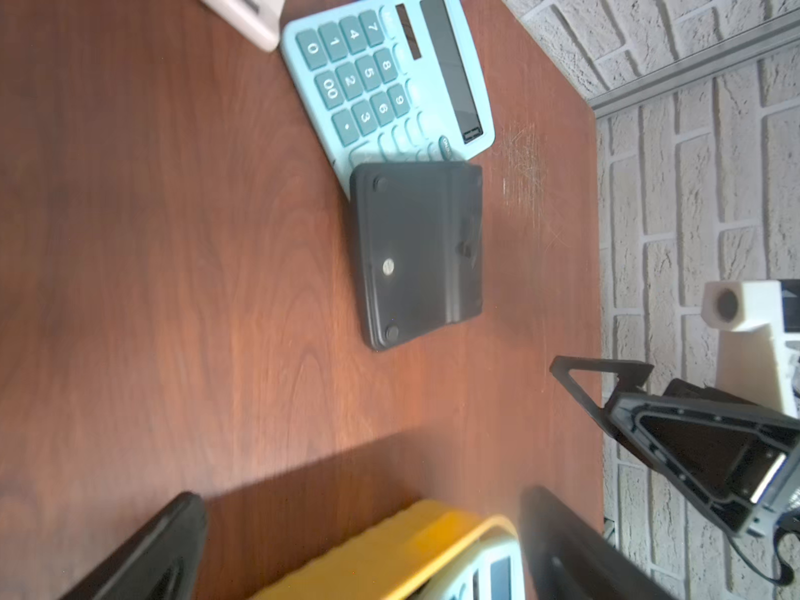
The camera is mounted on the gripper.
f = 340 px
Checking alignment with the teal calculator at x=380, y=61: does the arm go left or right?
Right.
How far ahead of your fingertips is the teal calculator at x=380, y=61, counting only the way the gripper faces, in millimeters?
204mm.
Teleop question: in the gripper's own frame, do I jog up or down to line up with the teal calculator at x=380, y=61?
Up.
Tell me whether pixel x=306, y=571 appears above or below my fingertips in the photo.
Below.
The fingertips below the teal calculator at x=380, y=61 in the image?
Yes.
